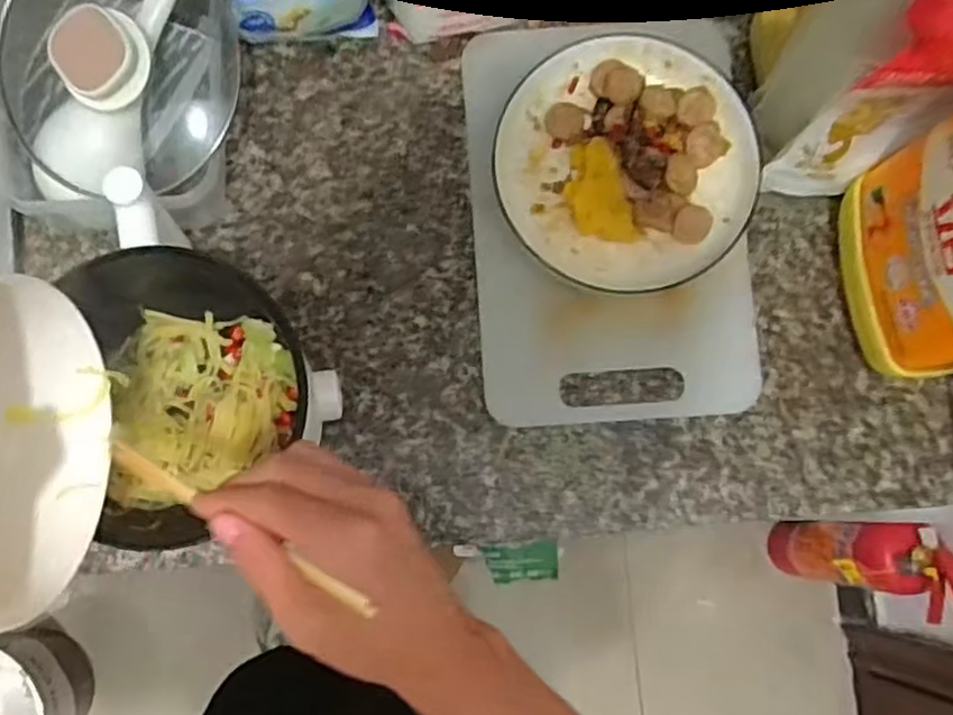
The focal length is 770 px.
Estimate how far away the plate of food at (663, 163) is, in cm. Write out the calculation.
Endpoints: (493, 163), (761, 163)
Real span ≈ 19.5 cm
Span in the image = 761 - 493 = 268 px
Distance from the camera = focal length · real span / span in the image = 770 · 19.5 / 268 = 56.0 cm
